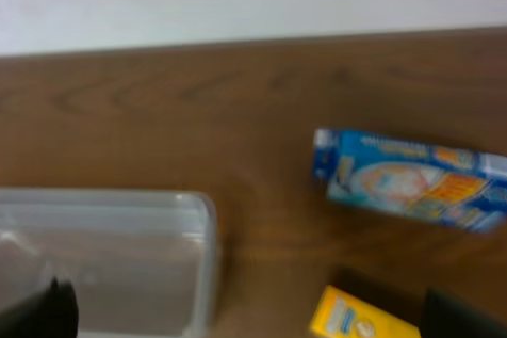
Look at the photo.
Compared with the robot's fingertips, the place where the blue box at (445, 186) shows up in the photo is higher.
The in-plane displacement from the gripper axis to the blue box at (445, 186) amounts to 18.4 cm right and 6.3 cm down.
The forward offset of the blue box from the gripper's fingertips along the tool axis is 22.2 cm.
